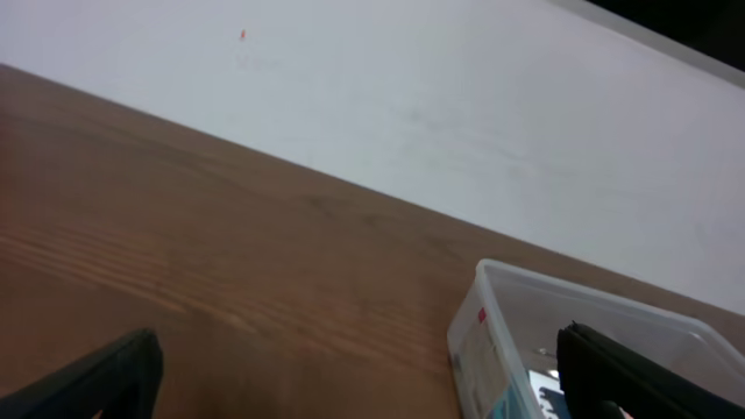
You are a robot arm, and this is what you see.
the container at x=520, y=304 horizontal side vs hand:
Right
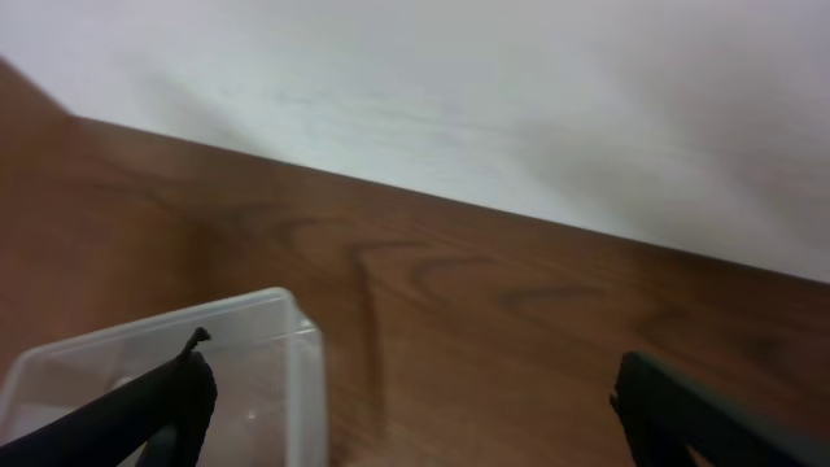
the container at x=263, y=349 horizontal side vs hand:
Left
